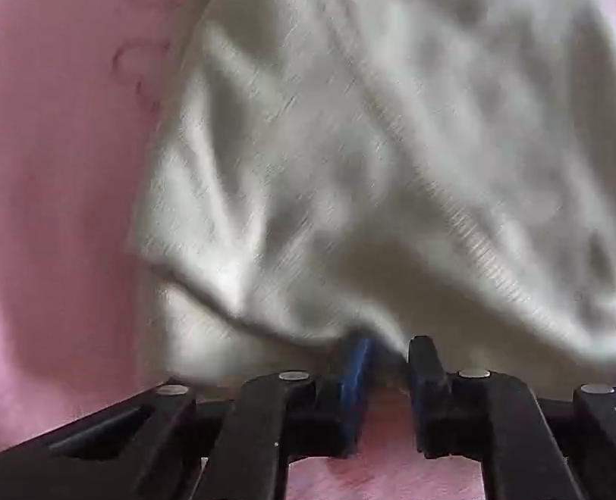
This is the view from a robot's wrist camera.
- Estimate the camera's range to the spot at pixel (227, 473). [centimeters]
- about 7.5 centimeters
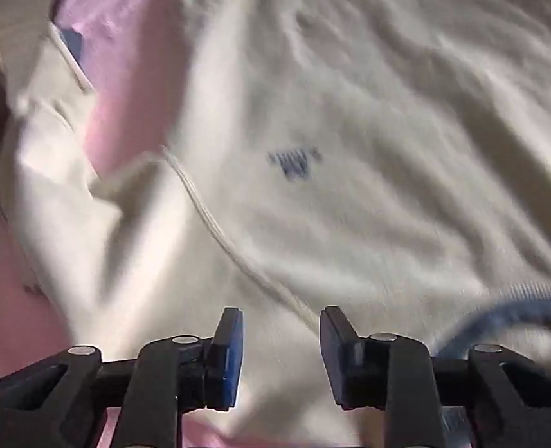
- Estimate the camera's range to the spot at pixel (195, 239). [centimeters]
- about 27.0 centimeters
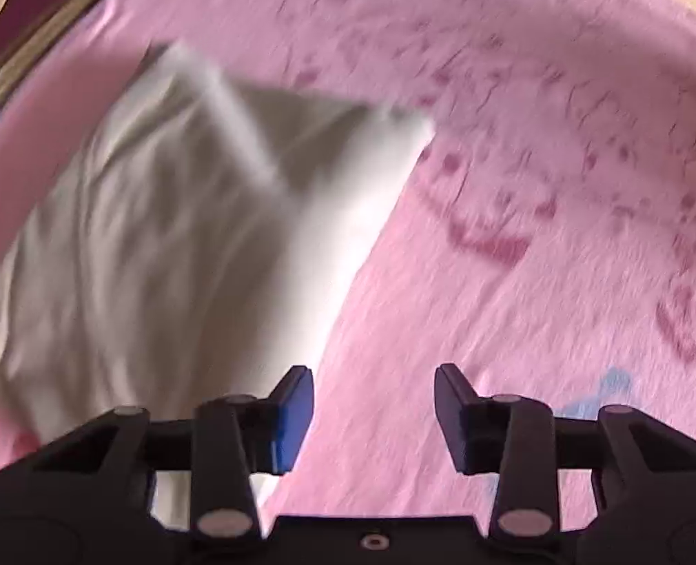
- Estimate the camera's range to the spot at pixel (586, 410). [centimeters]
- about 26.5 centimeters
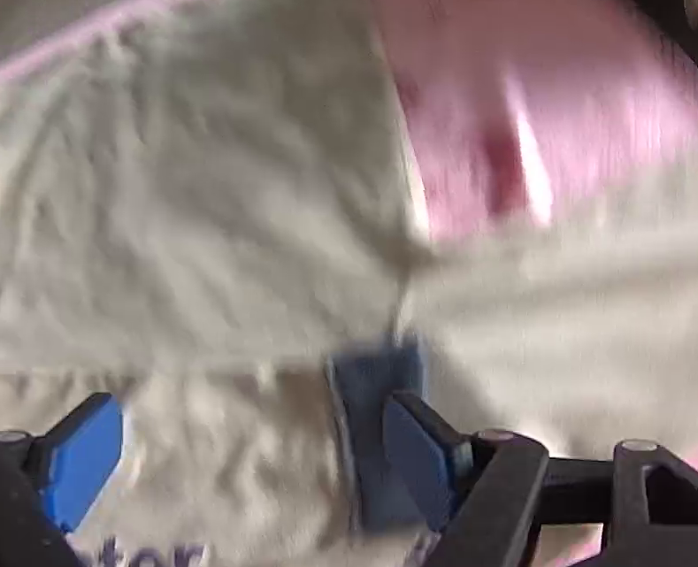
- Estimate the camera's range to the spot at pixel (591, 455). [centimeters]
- about 27.2 centimeters
